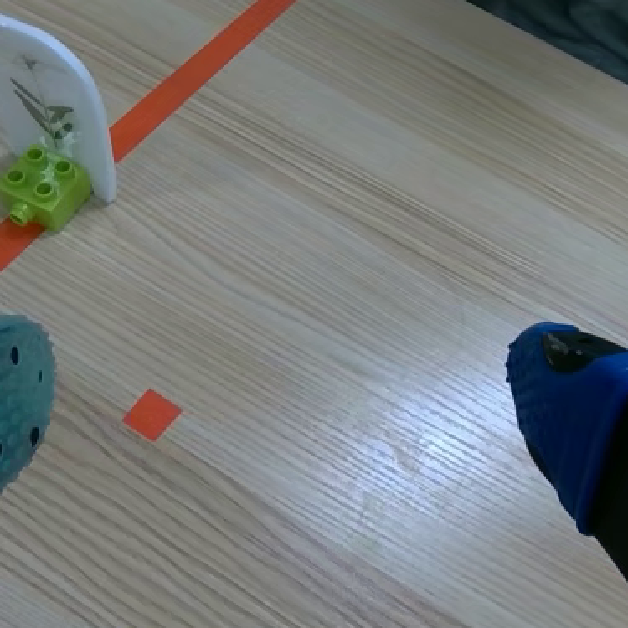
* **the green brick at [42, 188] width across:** 4 cm.
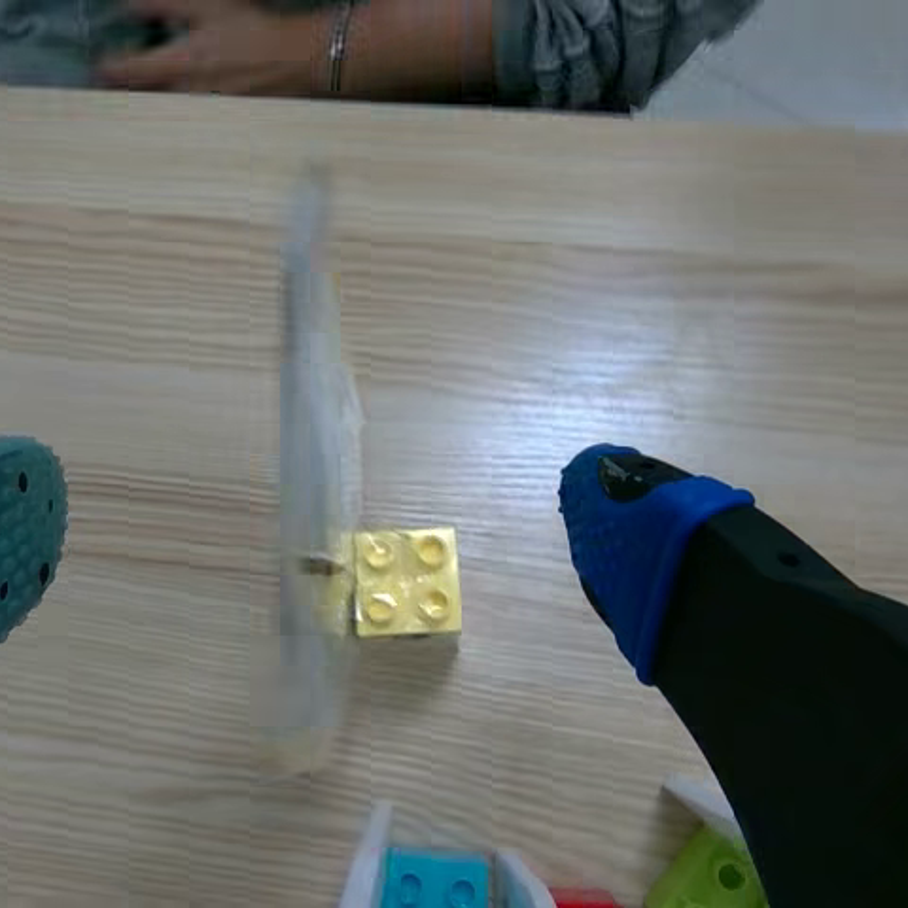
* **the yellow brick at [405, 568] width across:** 3 cm.
